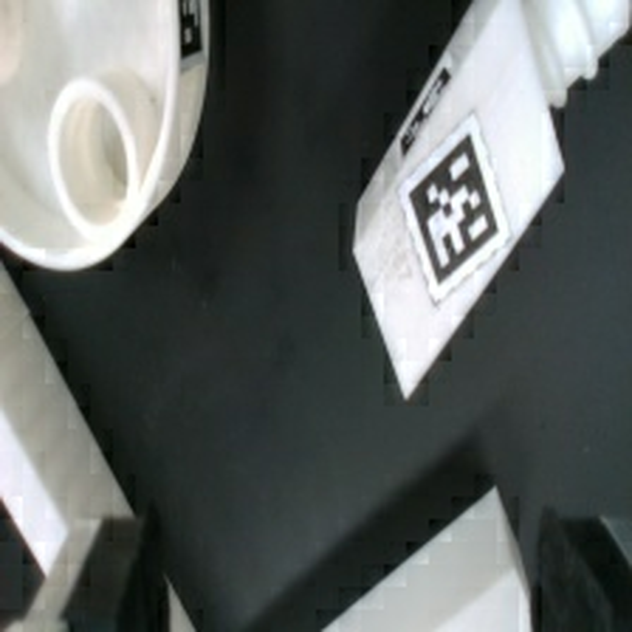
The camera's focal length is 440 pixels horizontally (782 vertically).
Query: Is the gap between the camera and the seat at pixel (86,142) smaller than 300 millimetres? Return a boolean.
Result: True
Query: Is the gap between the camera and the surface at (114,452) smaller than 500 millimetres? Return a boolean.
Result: True
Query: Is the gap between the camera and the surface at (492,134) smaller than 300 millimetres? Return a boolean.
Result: True
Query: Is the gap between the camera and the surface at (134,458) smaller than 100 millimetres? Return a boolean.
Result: False
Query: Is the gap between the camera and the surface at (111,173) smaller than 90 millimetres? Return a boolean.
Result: False
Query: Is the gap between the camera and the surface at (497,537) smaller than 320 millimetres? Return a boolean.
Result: True
